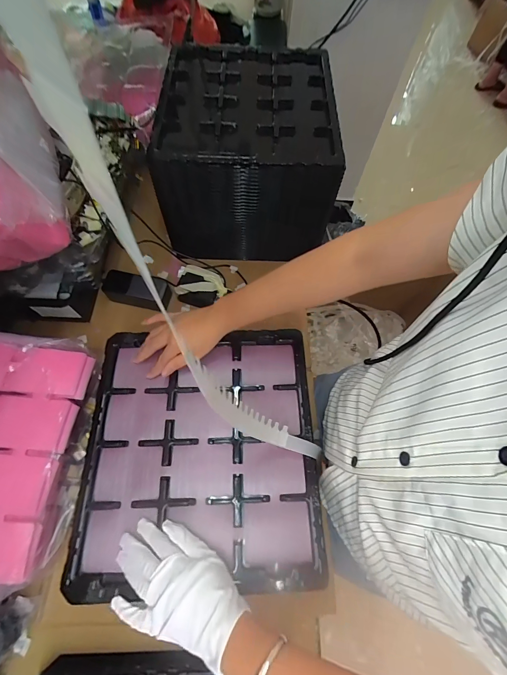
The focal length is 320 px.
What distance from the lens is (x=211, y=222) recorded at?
71.9cm

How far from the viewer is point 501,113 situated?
6.401ft

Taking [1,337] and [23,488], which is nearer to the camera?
[23,488]

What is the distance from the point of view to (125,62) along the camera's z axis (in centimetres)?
86.6

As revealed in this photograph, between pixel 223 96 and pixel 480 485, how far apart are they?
68.5 cm

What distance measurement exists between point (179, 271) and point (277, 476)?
1.602 ft

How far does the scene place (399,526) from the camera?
28.3 cm

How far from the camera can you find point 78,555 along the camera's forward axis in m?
0.41

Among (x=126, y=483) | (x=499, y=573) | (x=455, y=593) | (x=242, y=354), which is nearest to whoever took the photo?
(x=499, y=573)

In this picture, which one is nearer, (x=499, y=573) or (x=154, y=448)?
(x=499, y=573)

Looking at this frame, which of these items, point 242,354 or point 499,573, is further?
point 242,354

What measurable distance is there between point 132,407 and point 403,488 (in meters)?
0.40

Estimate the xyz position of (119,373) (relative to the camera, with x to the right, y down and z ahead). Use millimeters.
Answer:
(-225, 60, 536)

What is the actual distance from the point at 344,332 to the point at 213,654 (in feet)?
3.73

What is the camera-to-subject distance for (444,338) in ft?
0.81

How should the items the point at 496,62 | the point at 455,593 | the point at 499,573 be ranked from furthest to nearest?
the point at 496,62 > the point at 455,593 > the point at 499,573

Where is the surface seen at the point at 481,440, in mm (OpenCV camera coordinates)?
(156, 71, 217)

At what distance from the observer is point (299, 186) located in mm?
580

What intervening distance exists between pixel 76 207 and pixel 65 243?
0.14 metres

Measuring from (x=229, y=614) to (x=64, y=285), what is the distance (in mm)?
591

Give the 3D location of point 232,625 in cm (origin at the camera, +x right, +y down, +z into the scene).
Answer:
(-2.2, 31.0, 34.1)

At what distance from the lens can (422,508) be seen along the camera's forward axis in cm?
25.8

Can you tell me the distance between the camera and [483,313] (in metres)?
0.22
